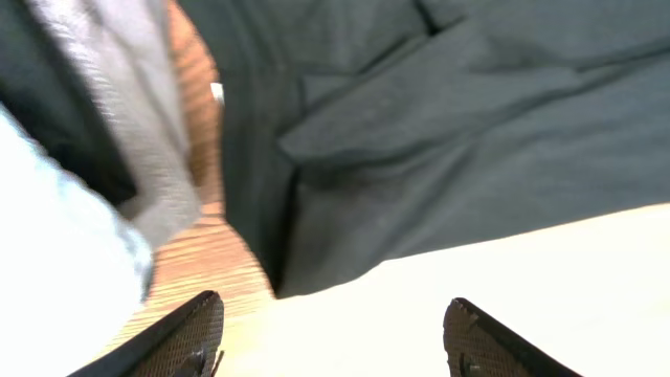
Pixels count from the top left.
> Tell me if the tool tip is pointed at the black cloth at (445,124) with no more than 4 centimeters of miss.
Nope.
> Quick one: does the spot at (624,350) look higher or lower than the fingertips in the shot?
Lower.
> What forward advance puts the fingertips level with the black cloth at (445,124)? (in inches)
6.1 inches.
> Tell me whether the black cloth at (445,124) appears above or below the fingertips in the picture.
Above.
